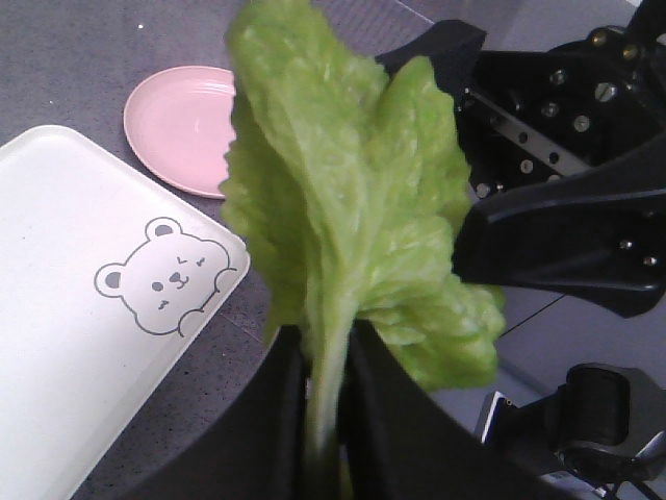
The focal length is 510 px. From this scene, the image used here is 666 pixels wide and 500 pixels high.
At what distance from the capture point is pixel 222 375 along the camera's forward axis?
0.46 metres

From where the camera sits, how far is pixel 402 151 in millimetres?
124

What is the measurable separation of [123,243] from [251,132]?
41.3 cm

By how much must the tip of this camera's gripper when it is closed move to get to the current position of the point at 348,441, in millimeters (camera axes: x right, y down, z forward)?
(5, 15, -11)

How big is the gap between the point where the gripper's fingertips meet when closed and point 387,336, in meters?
0.02

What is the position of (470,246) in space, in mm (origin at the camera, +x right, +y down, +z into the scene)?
(39, 5, 134)

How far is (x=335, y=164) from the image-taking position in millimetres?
119

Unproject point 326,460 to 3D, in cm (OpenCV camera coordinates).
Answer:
(0.1, 4.0, 8.8)

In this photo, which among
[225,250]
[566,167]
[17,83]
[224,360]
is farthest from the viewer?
[17,83]

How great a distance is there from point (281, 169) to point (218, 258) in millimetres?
410

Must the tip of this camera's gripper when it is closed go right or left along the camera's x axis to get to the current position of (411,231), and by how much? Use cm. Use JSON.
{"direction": "right", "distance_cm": 2.1}

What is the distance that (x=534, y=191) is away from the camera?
0.445ft

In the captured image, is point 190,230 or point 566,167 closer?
point 566,167

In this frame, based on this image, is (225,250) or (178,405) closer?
(178,405)

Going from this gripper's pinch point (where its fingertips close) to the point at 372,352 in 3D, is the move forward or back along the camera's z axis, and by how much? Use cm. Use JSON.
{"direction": "back", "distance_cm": 2.1}

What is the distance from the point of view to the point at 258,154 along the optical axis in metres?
0.13

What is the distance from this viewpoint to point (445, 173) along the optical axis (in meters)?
0.14

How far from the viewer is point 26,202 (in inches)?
19.36

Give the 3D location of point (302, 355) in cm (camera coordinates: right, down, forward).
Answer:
(-0.4, 2.5, 10.2)

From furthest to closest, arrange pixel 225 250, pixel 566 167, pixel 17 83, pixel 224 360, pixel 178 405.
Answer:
pixel 17 83
pixel 225 250
pixel 224 360
pixel 178 405
pixel 566 167

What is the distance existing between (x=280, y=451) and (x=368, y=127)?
0.261ft

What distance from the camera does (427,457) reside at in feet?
0.22

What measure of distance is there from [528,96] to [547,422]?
0.44 m

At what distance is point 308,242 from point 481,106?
127 mm

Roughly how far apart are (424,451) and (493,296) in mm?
87

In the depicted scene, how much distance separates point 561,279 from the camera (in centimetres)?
15.0
